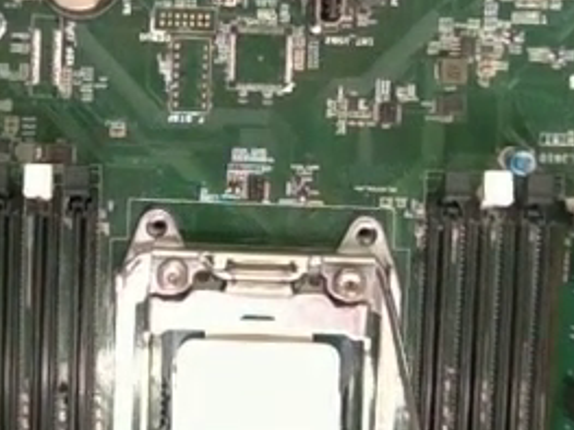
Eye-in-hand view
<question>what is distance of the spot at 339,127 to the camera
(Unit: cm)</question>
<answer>23.3 cm</answer>
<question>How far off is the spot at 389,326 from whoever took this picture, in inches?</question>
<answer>9.3 in</answer>
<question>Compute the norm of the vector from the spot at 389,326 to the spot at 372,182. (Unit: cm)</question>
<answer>3.9 cm</answer>
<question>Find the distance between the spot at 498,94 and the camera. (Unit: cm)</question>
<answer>23.5 cm</answer>
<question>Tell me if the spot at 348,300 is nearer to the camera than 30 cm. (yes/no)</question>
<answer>yes</answer>
